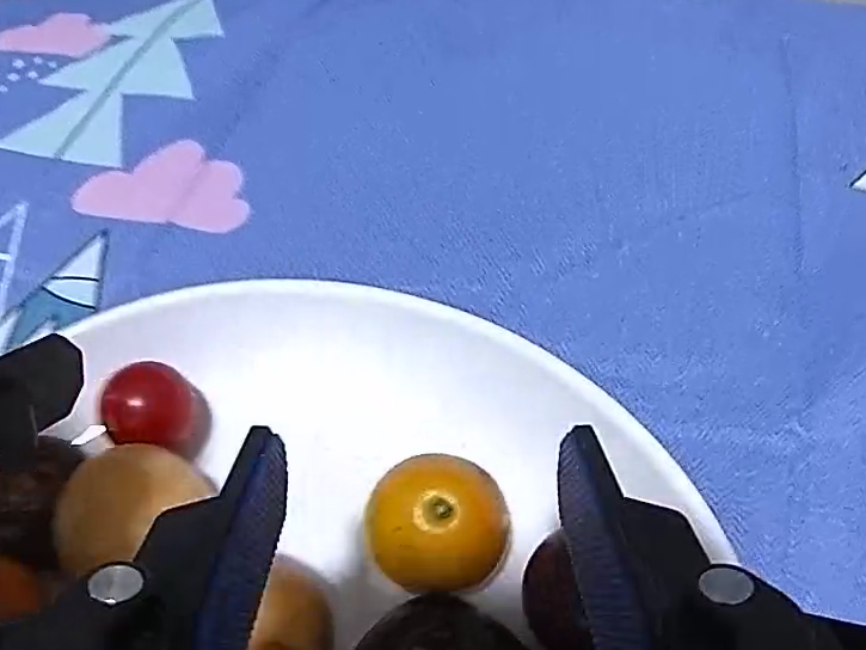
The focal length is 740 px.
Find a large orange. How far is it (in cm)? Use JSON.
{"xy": [436, 509], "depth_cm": 16.8}
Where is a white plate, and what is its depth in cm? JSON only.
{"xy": [363, 380], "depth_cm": 21.4}
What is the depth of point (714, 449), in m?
0.214
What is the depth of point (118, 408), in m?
0.196
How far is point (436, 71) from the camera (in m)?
0.340
